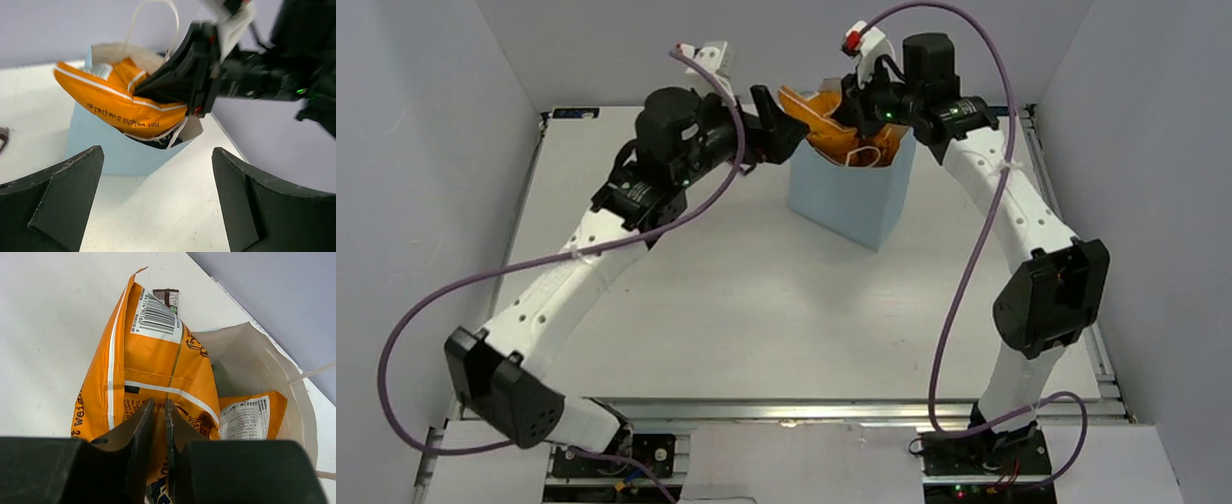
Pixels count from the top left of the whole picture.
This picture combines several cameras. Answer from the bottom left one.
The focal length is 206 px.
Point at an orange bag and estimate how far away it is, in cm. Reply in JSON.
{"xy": [153, 357], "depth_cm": 14.0}
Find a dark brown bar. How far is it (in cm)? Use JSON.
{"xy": [166, 297], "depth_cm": 48.0}
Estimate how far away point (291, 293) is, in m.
0.38
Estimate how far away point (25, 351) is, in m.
0.45
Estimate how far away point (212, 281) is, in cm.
51.1
